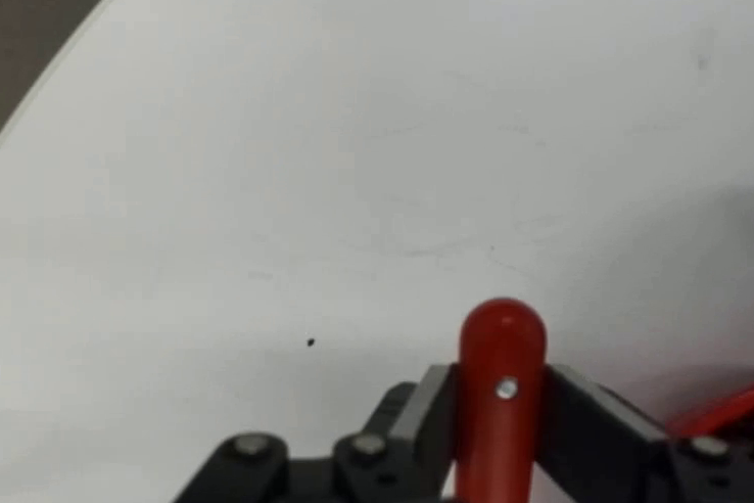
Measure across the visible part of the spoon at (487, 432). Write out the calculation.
Real size ≈ 1.7 cm
Opposite edges: (459, 431), (538, 435)
Size in pixels = √((538 − 459)² + (435 − 431)²) = 79 px
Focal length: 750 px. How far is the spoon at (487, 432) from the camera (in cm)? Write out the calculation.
Depth = focal length × real size / size in pixels = 750 × 1.7 / 79 = 16.1 cm
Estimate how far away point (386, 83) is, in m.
0.25
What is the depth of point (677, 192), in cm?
26.2
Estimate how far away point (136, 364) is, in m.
0.27
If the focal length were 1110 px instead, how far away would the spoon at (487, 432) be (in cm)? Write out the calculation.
Depth = focal length × real size / size in pixels = 1110 × 1.7 / 79 = 23.9 cm
